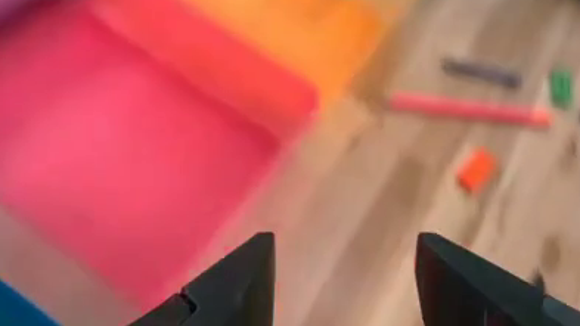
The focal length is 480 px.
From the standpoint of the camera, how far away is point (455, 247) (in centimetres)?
9.5

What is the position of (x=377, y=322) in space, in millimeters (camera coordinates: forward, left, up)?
(333, -62, -113)

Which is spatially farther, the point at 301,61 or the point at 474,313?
the point at 301,61

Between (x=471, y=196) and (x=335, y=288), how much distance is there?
0.495 feet

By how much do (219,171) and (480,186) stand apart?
22.4 cm

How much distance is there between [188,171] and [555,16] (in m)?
0.474

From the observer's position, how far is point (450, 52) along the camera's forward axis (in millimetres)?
487

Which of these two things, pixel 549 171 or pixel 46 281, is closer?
pixel 46 281

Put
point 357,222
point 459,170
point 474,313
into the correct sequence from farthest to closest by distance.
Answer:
point 459,170, point 357,222, point 474,313

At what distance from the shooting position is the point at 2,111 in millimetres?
355

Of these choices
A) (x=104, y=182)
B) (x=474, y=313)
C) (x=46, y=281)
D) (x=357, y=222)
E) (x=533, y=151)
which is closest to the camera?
(x=474, y=313)

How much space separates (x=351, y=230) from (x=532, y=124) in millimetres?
231

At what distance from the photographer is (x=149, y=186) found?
1.147ft

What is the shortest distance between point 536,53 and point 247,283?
1.760 ft

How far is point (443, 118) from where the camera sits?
1.443 feet

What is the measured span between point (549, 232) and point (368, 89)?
202 millimetres

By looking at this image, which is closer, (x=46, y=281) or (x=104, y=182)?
(x=46, y=281)

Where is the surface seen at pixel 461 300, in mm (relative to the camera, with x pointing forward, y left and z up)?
(80, -29, -23)

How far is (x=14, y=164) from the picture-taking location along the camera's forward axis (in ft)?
1.107

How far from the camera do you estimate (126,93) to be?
38.4cm

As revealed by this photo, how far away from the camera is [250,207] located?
0.358 m

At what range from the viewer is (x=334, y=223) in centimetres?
36.5

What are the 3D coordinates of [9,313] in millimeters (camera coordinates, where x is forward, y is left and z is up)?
(290, 168, -90)
